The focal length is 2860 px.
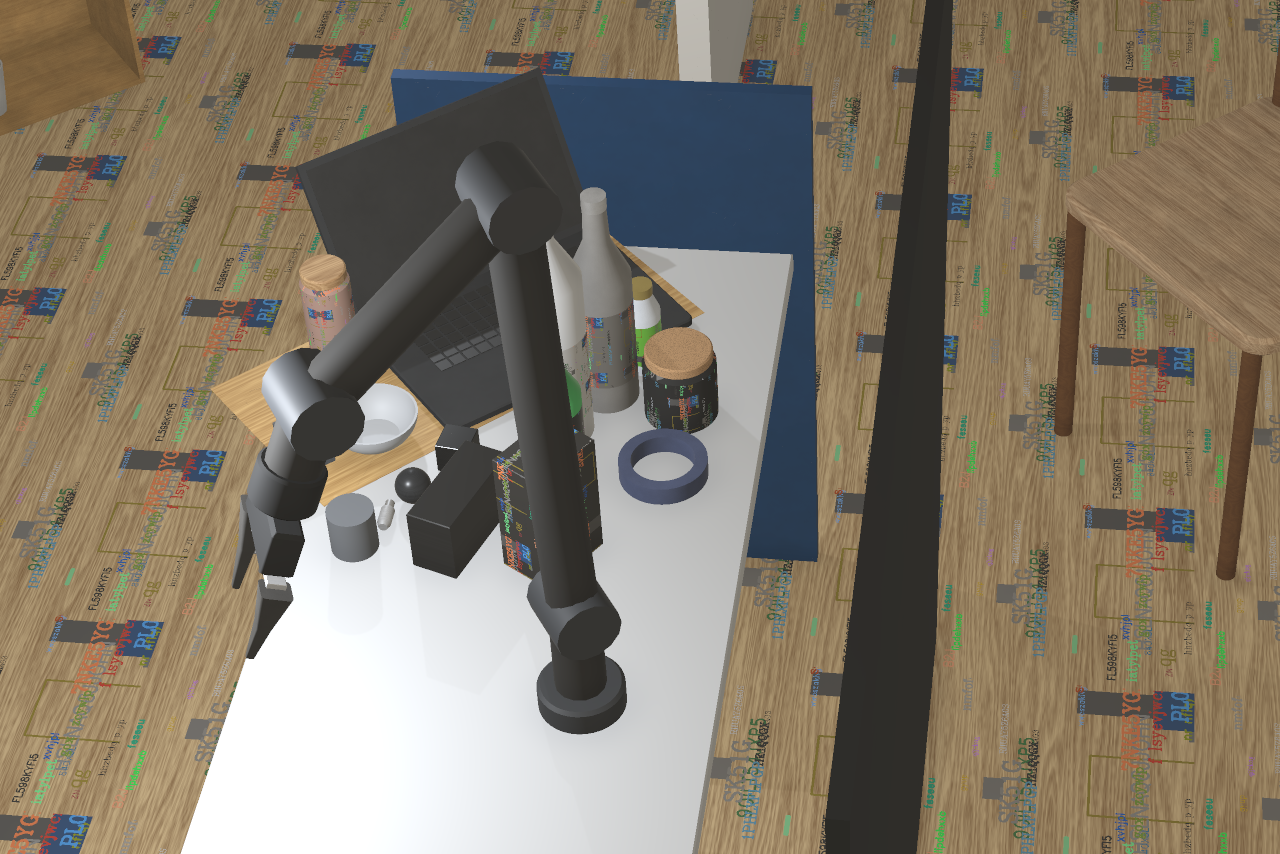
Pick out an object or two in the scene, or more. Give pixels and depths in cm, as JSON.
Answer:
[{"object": "bottle", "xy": [607, 309], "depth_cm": 334.0}]

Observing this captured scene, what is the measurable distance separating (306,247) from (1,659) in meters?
1.01

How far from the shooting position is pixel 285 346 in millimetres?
4660

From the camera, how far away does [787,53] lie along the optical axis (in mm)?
5205

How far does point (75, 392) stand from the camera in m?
4.60

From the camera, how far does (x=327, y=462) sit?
340.4cm

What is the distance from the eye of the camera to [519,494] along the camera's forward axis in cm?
315.7

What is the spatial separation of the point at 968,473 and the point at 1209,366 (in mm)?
457

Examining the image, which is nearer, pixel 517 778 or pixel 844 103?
pixel 517 778

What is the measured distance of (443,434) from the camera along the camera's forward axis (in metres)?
3.37

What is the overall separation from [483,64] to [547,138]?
1601mm

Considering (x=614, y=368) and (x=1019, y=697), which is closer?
(x=614, y=368)

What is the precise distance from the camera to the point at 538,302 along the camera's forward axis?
2681mm

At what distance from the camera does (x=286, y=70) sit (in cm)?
524.7

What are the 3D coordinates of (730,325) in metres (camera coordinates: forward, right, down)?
(3.558, 0.113, -0.126)

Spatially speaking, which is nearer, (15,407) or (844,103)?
(15,407)

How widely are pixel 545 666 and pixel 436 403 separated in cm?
48.3

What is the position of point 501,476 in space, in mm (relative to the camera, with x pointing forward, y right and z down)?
(3162, -153, 55)
